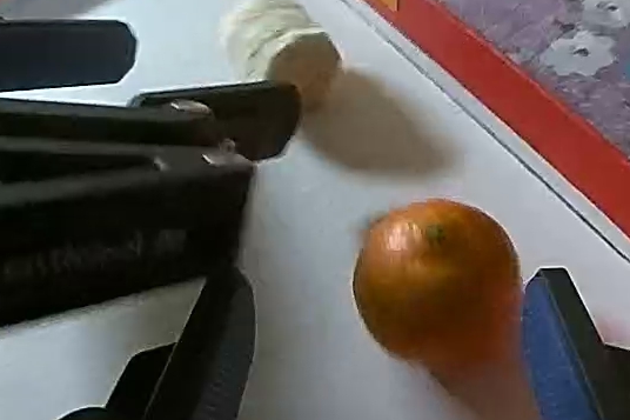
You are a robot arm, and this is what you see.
With the gripper camera view in mind, would the orange at (439, 275) be narrower than 6.9 cm? Return a boolean.
Answer: true
Which side of the image should the orange at (439, 275) move toward to become horizontally centred?
Answer: left
